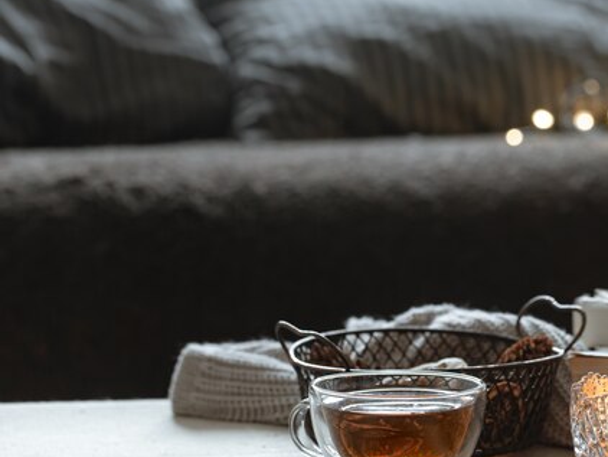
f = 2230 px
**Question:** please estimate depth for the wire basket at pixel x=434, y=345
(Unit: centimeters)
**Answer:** I'd say 153.6 cm.

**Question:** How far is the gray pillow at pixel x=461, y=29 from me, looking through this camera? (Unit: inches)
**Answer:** Close to 107.7 in.

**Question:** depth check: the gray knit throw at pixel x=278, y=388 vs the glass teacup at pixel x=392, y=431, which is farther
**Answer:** It's the gray knit throw.

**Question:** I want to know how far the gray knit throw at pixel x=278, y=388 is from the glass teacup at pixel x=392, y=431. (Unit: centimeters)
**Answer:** roughly 28.6 cm

